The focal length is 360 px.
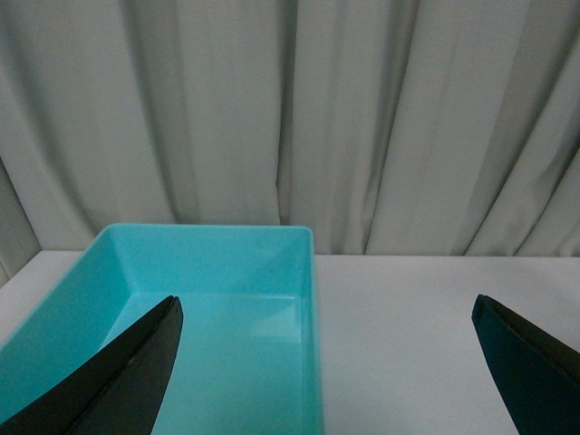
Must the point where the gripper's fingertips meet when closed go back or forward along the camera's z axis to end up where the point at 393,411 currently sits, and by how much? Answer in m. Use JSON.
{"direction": "forward", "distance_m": 0.238}

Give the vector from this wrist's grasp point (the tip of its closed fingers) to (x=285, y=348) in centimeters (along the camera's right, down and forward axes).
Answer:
(-1.4, 11.7, 29.6)

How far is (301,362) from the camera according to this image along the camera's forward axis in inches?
15.10

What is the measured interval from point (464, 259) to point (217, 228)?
0.369 meters

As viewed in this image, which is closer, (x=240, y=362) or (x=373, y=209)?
(x=240, y=362)

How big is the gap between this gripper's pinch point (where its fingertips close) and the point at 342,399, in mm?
294

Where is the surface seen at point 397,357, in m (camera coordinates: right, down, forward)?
(0.117, 0.146, 0.391)

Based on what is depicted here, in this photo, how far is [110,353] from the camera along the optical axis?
7.4 cm

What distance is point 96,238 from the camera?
0.399 m

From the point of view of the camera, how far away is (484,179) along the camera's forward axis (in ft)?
1.538

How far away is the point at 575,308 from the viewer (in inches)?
17.90

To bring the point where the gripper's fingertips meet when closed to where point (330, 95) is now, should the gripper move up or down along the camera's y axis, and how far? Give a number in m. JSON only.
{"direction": "up", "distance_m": 0.163}

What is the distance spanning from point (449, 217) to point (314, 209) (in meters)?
0.187

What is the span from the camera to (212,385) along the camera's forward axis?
359mm

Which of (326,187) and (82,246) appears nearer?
(326,187)

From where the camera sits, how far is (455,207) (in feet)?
1.596

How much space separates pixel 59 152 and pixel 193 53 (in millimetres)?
227

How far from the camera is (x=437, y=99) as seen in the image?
0.398 meters

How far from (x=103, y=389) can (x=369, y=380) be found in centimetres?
34.9

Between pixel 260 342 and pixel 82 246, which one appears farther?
pixel 82 246

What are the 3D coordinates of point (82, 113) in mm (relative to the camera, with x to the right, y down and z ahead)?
(-247, -130, 427)

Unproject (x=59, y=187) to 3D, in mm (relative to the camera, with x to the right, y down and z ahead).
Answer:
(-306, -47, 477)

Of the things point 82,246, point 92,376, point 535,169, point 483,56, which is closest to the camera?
point 92,376

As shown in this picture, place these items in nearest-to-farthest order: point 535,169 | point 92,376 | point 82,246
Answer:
point 92,376 < point 535,169 < point 82,246

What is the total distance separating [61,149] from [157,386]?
18.56 inches

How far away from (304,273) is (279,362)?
0.107m

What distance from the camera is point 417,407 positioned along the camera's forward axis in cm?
34.4
